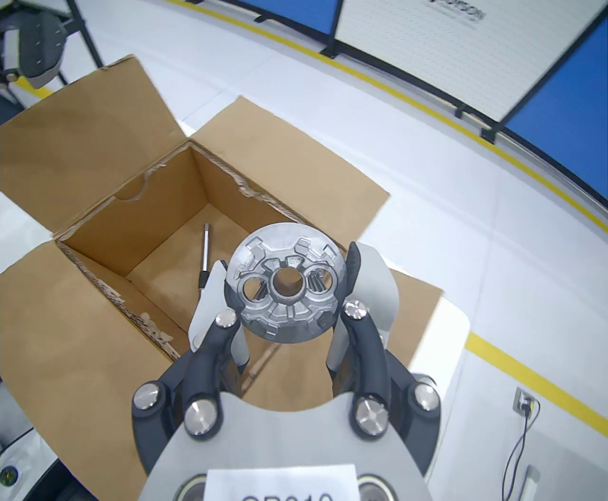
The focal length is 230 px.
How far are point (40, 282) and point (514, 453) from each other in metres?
1.593

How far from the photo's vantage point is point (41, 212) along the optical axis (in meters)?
0.275

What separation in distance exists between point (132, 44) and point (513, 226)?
3.005m

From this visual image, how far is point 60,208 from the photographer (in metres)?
0.286

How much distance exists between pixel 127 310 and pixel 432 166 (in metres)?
1.809

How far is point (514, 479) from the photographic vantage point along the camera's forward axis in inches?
32.62

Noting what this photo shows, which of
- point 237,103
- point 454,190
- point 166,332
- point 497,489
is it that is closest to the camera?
point 166,332

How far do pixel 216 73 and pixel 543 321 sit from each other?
2589 mm

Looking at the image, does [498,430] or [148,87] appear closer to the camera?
[148,87]

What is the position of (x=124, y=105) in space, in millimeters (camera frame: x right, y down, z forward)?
(-234, -212, 302)

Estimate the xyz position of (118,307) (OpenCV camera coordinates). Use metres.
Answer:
(-0.194, 0.056, 0.256)

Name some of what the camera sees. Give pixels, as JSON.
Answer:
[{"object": "round cast-metal disc", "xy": [281, 257]}]

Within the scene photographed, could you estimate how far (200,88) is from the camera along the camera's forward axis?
1.473 m

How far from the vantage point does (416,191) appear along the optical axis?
1.391 m

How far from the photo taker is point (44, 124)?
0.831 ft

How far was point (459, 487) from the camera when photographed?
80.1 cm

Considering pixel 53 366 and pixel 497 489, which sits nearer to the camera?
pixel 53 366

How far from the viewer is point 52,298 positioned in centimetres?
24.1
